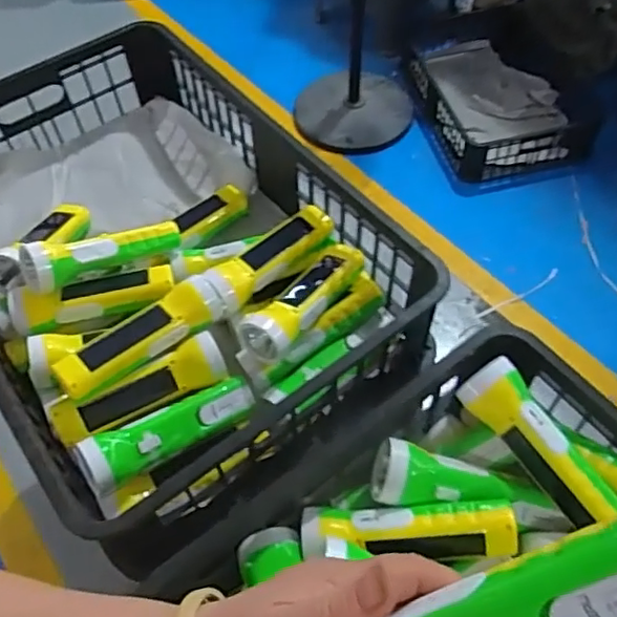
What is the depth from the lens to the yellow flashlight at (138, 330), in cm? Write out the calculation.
Edges: (61, 388), (232, 282)
True span across the view ≈ 20.1 cm
Span in pixels = √((232 − 61)² + (388 − 282)²) = 201 px
Focal length ≈ 630 px
Depth = focal length × true span / span in pixels = 630 × 20.1 / 201 = 63.0 cm
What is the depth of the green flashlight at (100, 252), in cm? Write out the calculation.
Edges: (20, 269), (181, 243)
True span across the view ≈ 17.9 cm
Span in pixels = √((181 − 20)² + (269 − 243)²) = 163 px
Depth = focal length × true span / span in pixels = 630 × 17.9 / 163 = 69.2 cm
